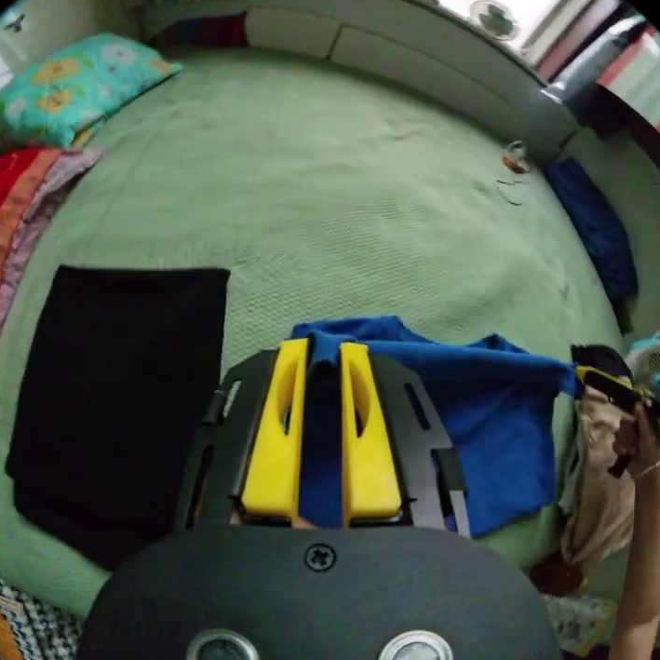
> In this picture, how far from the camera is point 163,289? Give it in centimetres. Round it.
37
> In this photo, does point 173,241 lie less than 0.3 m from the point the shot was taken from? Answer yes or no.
no
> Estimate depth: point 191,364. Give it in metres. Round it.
0.35
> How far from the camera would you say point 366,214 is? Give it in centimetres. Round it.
58
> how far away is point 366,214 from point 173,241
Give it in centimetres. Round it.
41
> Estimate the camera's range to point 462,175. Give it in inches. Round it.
35
